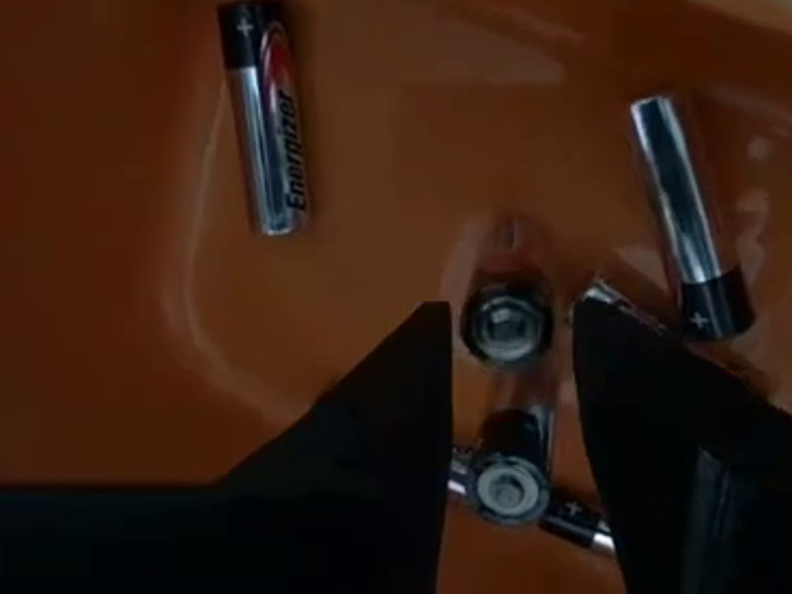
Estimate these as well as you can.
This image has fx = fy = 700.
To centre the battery @ x=255, y=37, which direction would be productive to pan, left or right? left
If this image is rotated 90 degrees clockwise, would the battery @ x=255, y=37 end up below or above the gripper? above
